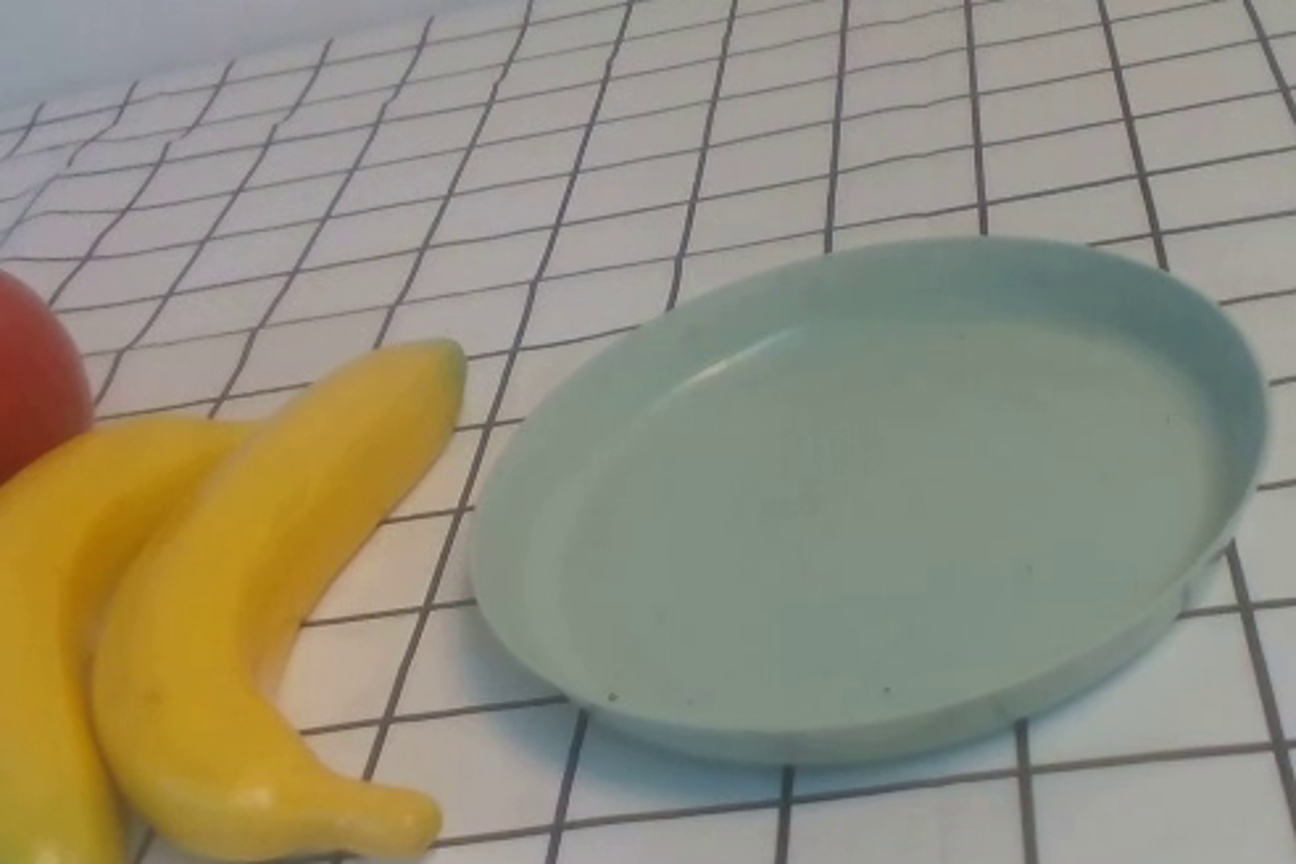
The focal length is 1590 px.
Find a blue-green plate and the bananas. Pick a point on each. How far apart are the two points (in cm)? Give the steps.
Blue-green plate: at (870, 499), depth ≈ 40.7 cm
Bananas: at (225, 607), depth ≈ 37.6 cm
Difference in the image plane ≈ 15.4 cm
Depth difference = 40.7 − 37.6 = 3.1 cm
Distance = √(difference in the image plane² + depth difference²) = √(15.4² + 3.1²) = 15.7 cm
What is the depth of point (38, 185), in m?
0.720
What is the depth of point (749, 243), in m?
0.536
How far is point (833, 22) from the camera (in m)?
0.672
